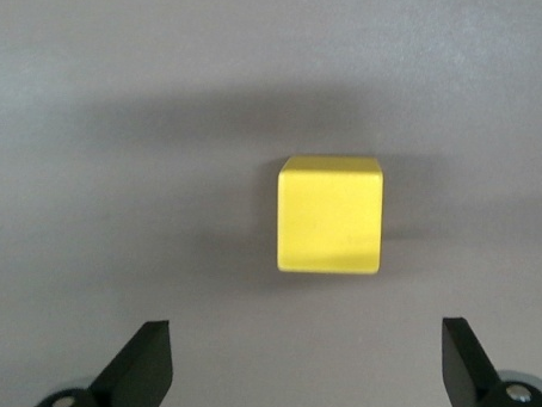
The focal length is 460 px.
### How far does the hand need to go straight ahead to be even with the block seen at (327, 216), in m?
0.062

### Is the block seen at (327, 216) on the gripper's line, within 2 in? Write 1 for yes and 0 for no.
1

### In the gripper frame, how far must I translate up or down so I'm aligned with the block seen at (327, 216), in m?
up: 0.025

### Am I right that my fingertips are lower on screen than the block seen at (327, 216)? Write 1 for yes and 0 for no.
1

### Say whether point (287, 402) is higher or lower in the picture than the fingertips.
lower

